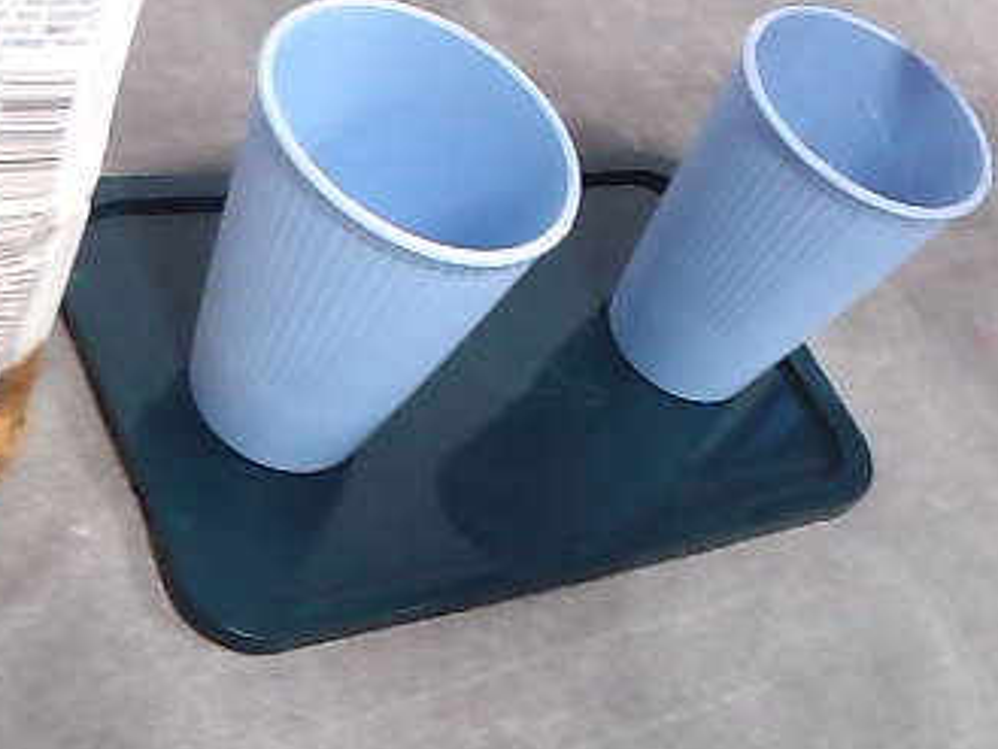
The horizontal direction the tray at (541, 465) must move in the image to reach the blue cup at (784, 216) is right.
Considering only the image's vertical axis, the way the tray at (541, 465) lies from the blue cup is down.
